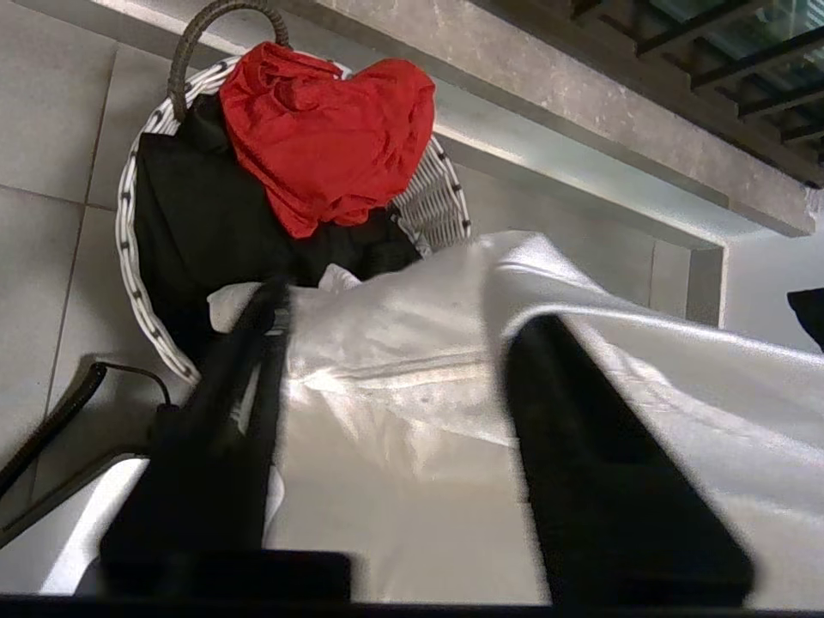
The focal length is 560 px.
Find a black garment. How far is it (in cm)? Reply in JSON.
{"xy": [215, 243], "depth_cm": 51.7}
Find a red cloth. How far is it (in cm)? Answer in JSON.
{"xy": [330, 134], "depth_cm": 51.8}
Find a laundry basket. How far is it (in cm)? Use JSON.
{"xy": [429, 211], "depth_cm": 67.4}
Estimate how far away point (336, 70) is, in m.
0.566
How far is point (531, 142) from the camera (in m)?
0.954
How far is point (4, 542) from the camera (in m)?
0.469
